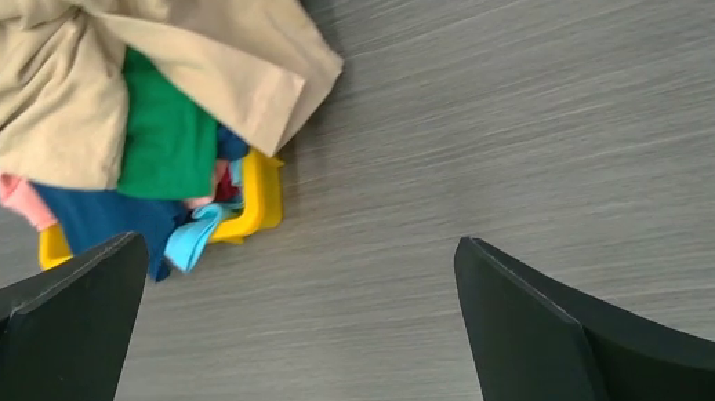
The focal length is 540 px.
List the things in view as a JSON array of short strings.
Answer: ["yellow bin", "beige cloth", "green cloth", "dark blue cloth", "light blue cloth", "pink cloth", "red cloth", "grey streaked surface", "black gripper fingers"]
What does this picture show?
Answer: A yellow bin overflowing with colourful cloths sits on a grey streaked surface, with two black gripper fingers at the bottom of the view.
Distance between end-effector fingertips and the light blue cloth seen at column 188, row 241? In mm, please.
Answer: approximately 276 millimeters
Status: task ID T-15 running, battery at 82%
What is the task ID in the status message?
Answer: The task ID is T-15.
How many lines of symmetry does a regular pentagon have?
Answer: A regular pentagon has five lines of symmetry.
